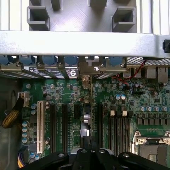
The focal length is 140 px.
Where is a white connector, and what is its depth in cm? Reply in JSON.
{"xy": [40, 125], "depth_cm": 23.3}
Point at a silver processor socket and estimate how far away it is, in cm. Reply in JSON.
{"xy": [151, 146], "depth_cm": 24.6}
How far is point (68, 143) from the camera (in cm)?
24.3
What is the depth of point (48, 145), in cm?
24.1
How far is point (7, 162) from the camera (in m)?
0.206
